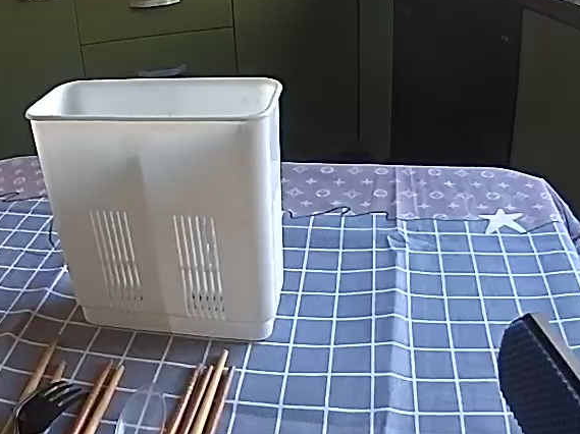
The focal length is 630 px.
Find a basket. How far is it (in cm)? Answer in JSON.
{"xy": [158, 173], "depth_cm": 34.8}
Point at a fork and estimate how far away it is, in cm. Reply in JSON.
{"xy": [56, 398], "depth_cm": 35.2}
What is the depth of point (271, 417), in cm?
33.5
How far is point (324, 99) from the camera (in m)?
2.065
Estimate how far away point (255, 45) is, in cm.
194.3
